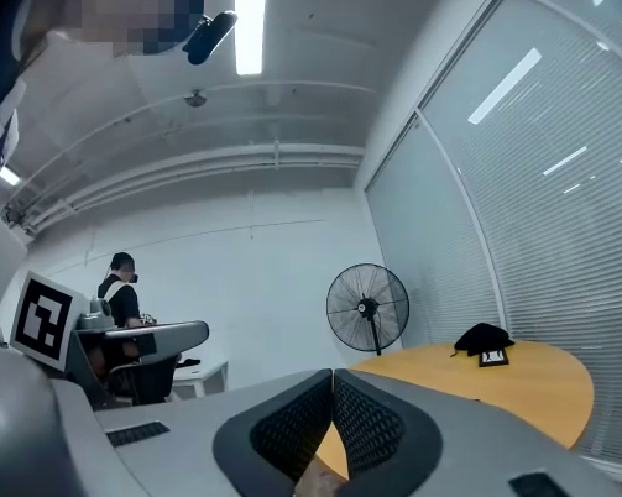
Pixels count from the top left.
The range from the camera to the spot at [442, 240] is 1.07 m.
Of the spot at [264, 350] and the spot at [427, 303], nearest the camera position is the spot at [427, 303].
Comparing how far the spot at [438, 361] and the spot at [213, 192] are from the camera, the nearer is the spot at [438, 361].
The 3D distance between the spot at [427, 303] and the spot at [442, 240] comes to 0.51 m.
The segment joining the spot at [179, 165] and the spot at [213, 134] has a length of 0.89 m.
Along the camera's viewing axis, the spot at [179, 165] is 1.70 m out.
